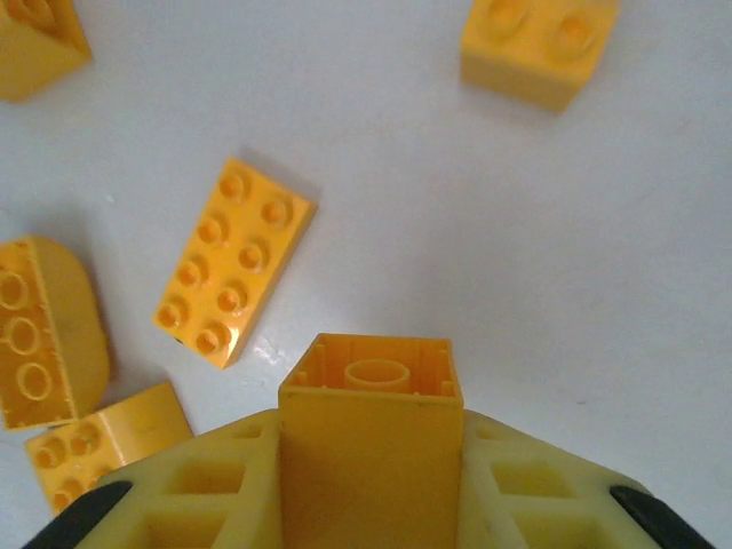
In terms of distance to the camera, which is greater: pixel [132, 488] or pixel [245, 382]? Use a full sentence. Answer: Given pixel [132, 488] and pixel [245, 382], the farther one from the lens is pixel [245, 382].
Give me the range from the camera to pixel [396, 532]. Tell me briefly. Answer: By my estimate, pixel [396, 532] is 77 millimetres from the camera.
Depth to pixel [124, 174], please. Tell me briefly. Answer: The distance from the camera to pixel [124, 174] is 162 millimetres.
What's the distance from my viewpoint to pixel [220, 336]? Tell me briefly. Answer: The z-distance from the camera to pixel [220, 336] is 146 millimetres.
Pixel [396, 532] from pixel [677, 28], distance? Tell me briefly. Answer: Pixel [396, 532] and pixel [677, 28] sit about 144 millimetres from each other.
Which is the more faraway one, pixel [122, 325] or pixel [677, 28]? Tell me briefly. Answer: For pixel [122, 325] versus pixel [677, 28], the deeper object is pixel [122, 325].
